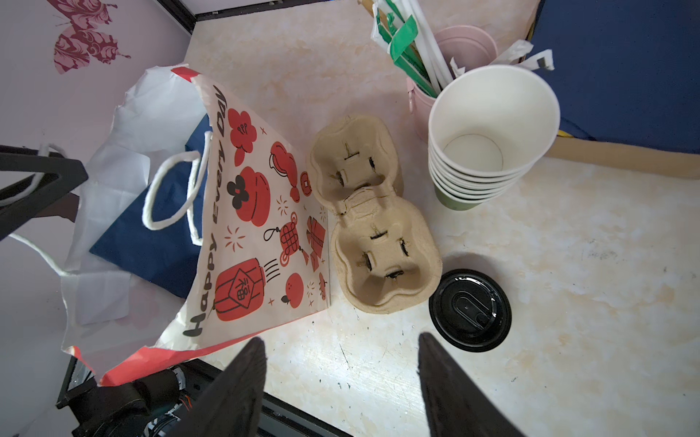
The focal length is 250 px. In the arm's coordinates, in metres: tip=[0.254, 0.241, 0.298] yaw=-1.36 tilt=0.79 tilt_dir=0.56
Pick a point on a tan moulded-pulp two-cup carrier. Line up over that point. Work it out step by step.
Tan moulded-pulp two-cup carrier: pixel (385, 252)
Where the gripper would land: (396, 309)
Error right in the picture ≈ -0.015 m
Error up in the picture ≈ 0.056 m
Picture right, in the arm's axes = (cos(yaw), sin(yaw)) = (cos(-1.36), sin(-1.36)) = (0.209, -0.978)
Picture up, in the arm's axes = (-sin(yaw), cos(yaw)) = (0.978, 0.209)
Move = error right * picture right + error up * picture up = -0.015 * (0.209, -0.978) + 0.056 * (0.978, 0.209) = (0.052, 0.026) m
Target = tip + move = (0.254, 0.241) + (0.052, 0.026) = (0.306, 0.267) m
Distance to move = sqrt(0.052^2 + 0.026^2) = 0.058 m
Already lined up (within 0.02 m)? 0.058 >= 0.02, so no
